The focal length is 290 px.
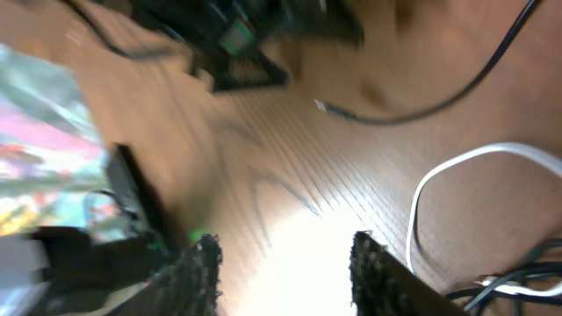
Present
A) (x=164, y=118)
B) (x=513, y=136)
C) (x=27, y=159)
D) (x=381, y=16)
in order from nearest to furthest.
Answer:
1. (x=513, y=136)
2. (x=381, y=16)
3. (x=164, y=118)
4. (x=27, y=159)

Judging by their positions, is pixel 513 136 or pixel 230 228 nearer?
pixel 513 136

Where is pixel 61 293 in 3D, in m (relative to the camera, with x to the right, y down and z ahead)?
(-0.211, 0.133, 0.274)

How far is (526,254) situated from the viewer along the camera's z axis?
19.0cm

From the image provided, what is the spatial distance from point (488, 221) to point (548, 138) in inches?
2.62

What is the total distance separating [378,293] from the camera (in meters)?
0.066

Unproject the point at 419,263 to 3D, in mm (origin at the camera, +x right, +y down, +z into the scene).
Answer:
(113, 86, 226)

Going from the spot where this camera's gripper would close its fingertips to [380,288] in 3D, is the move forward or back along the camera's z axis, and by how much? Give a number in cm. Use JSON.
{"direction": "back", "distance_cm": 2.8}

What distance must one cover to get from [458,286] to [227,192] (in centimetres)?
24.7

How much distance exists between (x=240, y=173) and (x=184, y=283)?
10.48 inches

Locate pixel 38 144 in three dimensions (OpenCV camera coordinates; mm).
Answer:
(-677, -35, 795)

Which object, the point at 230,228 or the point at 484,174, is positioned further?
the point at 230,228

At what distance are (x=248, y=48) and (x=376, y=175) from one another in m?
0.151

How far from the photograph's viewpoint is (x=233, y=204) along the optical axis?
34.4cm

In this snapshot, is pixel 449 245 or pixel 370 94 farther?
pixel 370 94

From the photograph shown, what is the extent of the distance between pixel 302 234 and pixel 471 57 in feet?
0.687

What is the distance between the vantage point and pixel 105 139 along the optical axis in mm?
538

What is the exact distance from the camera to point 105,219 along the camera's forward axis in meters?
0.431

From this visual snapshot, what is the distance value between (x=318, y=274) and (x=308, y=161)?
0.111m

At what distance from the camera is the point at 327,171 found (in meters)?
0.274

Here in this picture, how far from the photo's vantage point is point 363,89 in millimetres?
256

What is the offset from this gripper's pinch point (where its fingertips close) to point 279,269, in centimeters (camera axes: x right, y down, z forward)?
(0.1, 8.6, 20.8)

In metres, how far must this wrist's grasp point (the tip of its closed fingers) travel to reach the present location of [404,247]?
0.177

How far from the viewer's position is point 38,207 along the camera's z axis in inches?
37.18

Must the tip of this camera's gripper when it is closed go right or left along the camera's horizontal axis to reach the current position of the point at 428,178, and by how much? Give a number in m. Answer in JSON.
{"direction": "right", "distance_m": 0.119}

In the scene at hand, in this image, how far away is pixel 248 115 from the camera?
1.097 ft

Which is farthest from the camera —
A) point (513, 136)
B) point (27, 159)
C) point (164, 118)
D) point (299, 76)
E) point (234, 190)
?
point (27, 159)
